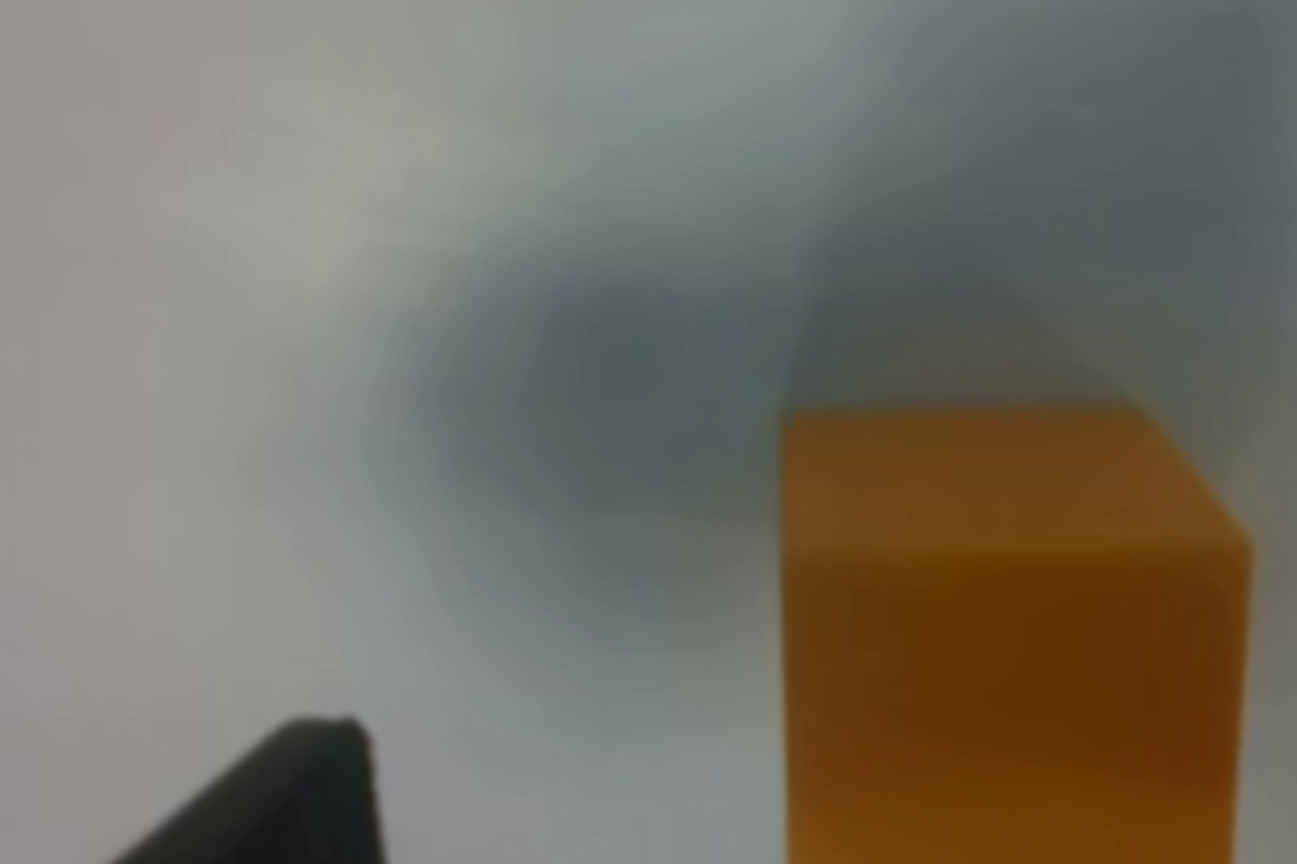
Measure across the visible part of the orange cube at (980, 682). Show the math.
Real size ≈ 3.9 cm
Edges: (784, 686), (1242, 678)
Size in pixels = √((1242 - 784)² + (686 - 678)²) = 458 px
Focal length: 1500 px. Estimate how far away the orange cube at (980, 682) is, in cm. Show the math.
Distance from the camera = focal length × real size / size in pixels = 1500 × 3.9 / 458 = 12.8 cm
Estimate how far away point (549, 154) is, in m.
0.157
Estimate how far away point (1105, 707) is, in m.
0.129
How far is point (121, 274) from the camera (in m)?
0.160
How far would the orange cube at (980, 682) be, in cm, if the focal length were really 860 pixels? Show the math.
Distance from the camera = focal length × real size / size in pixels = 860 × 3.9 / 458 = 7.3 cm
